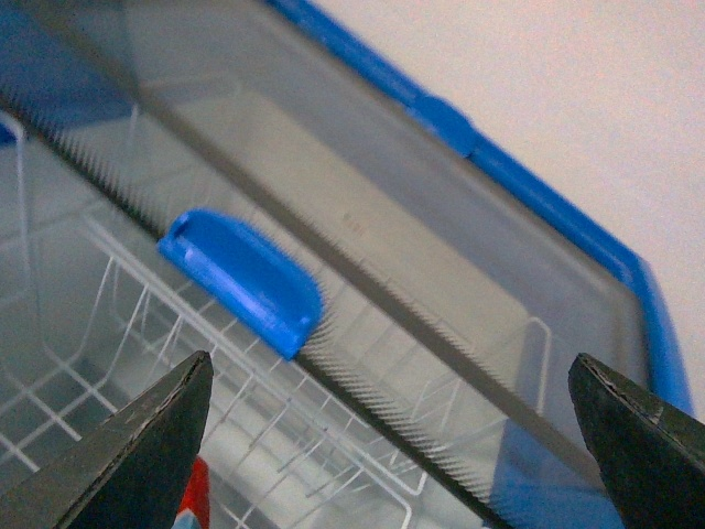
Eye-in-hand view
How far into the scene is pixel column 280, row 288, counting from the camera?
about 225 millimetres

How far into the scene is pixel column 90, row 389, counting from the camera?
about 413 millimetres

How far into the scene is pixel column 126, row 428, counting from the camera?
about 74 millimetres

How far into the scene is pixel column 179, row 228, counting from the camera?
about 226 millimetres

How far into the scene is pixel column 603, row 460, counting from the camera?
about 89 millimetres

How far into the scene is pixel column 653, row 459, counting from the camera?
about 76 millimetres

